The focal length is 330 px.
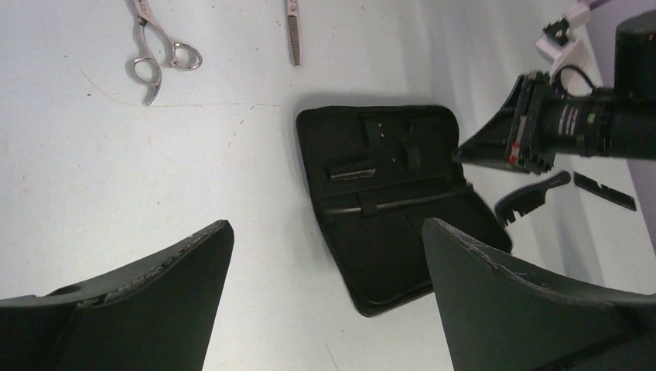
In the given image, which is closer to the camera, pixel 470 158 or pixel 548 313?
pixel 548 313

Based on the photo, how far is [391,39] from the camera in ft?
1.42

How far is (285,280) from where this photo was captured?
0.996 feet

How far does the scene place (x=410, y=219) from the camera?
36.7cm

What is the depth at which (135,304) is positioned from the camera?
0.08m

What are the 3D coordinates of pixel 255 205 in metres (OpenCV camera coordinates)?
(-0.069, 0.018, 0.307)

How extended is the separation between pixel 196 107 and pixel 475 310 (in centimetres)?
28.4

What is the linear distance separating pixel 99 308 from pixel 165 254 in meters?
0.04

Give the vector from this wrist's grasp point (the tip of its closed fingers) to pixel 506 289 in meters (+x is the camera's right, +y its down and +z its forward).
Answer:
(0.044, 0.006, -0.069)

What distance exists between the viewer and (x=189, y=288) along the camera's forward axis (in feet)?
0.34

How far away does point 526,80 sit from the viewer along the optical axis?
1.149 ft

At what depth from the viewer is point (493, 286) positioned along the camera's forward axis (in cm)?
8.6

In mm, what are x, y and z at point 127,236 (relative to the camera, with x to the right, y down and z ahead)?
(-158, 39, 257)

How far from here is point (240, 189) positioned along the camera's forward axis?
11.96 inches

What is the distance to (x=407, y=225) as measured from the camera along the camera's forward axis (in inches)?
14.22

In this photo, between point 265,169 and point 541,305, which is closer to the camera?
point 541,305

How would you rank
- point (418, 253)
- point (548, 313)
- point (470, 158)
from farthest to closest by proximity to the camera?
point (470, 158) → point (418, 253) → point (548, 313)

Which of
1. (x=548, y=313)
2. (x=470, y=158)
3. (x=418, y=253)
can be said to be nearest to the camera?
(x=548, y=313)

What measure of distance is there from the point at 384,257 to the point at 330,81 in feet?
0.66

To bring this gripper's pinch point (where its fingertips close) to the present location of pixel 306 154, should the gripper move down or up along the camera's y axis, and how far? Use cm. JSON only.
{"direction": "up", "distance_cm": 5.0}

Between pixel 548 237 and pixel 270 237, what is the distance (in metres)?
0.42

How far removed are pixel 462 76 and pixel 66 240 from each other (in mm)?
494

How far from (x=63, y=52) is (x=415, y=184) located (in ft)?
1.15

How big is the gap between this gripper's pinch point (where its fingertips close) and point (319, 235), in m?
0.18

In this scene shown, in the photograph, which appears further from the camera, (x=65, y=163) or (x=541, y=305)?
(x=65, y=163)

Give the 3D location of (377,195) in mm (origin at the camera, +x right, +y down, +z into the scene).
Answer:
(51, 11, 356)

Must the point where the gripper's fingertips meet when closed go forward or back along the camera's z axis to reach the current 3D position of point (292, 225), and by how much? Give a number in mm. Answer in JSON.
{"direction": "forward", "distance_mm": 169}
